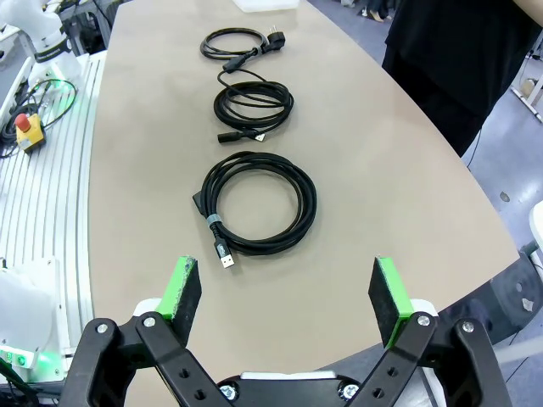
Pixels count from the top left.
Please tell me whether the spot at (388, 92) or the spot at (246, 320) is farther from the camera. the spot at (388, 92)
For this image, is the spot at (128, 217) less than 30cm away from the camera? no
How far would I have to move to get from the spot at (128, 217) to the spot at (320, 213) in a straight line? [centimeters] 26.0cm
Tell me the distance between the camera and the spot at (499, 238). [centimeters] 38.4cm
